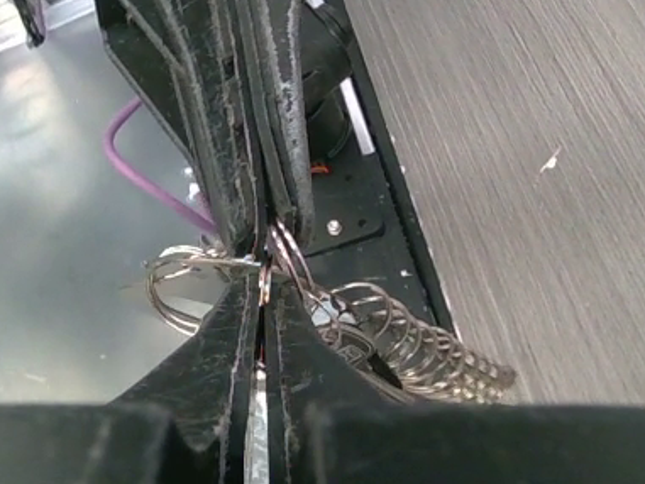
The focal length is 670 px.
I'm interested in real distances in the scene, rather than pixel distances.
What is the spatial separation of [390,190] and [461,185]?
52 millimetres

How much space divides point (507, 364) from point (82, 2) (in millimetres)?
554

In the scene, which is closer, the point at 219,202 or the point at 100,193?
the point at 219,202

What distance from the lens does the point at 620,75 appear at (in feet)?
1.60

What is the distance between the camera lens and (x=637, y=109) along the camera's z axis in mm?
474

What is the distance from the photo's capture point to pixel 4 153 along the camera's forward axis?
0.62 m

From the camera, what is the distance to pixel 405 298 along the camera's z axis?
463 millimetres

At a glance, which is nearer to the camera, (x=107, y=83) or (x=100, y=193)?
(x=100, y=193)

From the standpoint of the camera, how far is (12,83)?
65.9 centimetres

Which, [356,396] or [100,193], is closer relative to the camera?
[356,396]

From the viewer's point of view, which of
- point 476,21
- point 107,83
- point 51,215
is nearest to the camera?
point 476,21

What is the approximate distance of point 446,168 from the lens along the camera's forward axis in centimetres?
49.6

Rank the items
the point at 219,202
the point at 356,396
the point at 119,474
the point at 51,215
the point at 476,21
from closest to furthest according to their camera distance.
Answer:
the point at 119,474 < the point at 356,396 < the point at 219,202 < the point at 476,21 < the point at 51,215

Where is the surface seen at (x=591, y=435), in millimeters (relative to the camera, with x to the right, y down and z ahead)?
(14, 10, 35)

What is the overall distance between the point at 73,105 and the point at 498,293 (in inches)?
16.96

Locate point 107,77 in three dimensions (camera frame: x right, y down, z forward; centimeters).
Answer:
(-20.8, -16.0, 62.3)

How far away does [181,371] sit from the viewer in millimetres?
91

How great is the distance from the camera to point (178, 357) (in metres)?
0.10

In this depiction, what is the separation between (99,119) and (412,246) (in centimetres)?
32.4

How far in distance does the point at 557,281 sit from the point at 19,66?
0.56 m

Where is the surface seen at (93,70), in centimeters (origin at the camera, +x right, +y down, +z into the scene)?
(-22.6, -17.0, 63.3)

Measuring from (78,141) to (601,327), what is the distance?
18.19 inches

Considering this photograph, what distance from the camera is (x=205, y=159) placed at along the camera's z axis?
0.14 metres
